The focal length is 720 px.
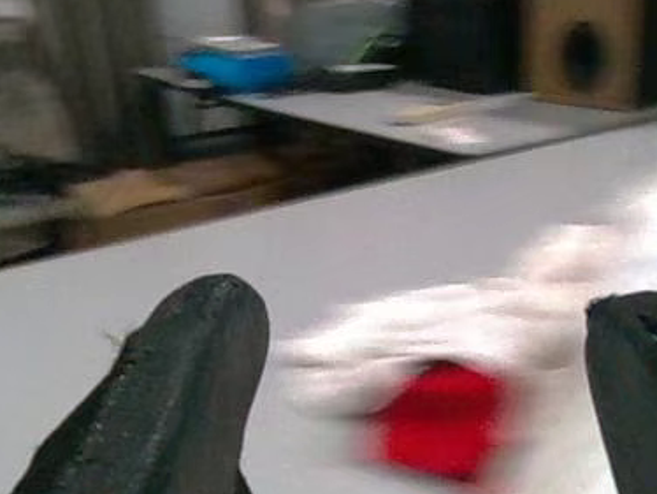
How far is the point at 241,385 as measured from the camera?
91mm

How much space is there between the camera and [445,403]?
35.4 centimetres

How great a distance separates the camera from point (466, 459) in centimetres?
32.7

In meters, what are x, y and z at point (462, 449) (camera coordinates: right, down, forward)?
(0.063, 0.096, 0.333)

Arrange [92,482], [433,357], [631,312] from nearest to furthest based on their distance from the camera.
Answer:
[92,482], [631,312], [433,357]

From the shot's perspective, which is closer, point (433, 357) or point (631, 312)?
point (631, 312)

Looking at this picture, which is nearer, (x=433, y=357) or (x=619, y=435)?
(x=619, y=435)

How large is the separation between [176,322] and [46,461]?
23 millimetres

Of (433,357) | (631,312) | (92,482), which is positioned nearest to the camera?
(92,482)

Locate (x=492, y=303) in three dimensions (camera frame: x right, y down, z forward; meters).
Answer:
(0.101, 0.035, 0.436)

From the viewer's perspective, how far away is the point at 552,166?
2.673 ft

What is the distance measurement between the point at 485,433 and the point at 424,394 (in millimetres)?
42

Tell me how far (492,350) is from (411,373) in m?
0.045

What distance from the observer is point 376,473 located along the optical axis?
1.125 feet

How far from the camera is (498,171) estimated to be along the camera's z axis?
814 millimetres

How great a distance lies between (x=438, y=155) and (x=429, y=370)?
573 mm

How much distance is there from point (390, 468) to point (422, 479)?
0.017 m

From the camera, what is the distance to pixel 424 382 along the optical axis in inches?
14.48

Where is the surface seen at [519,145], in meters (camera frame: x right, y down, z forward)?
(0.237, -0.126, 0.882)

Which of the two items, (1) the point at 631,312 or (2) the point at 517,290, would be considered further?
(2) the point at 517,290

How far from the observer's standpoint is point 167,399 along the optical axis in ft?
0.226

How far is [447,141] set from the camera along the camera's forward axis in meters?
0.925
